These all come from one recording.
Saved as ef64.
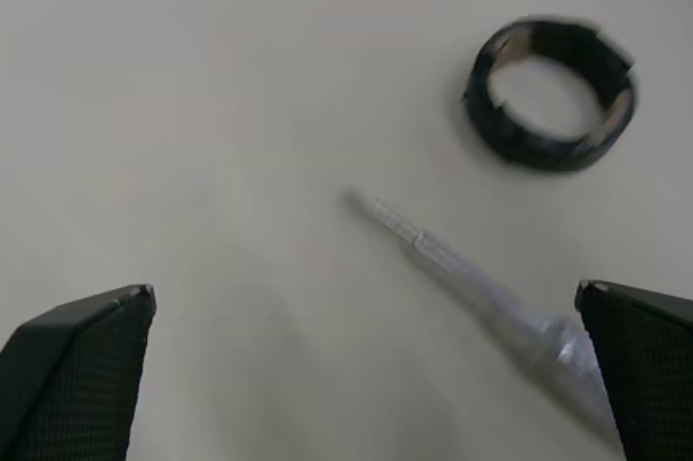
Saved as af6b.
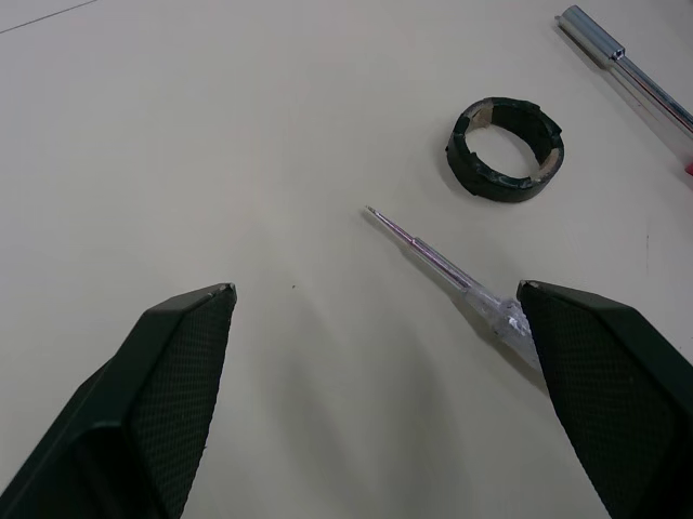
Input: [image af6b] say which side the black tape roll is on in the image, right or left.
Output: right
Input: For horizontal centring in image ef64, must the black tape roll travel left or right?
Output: left
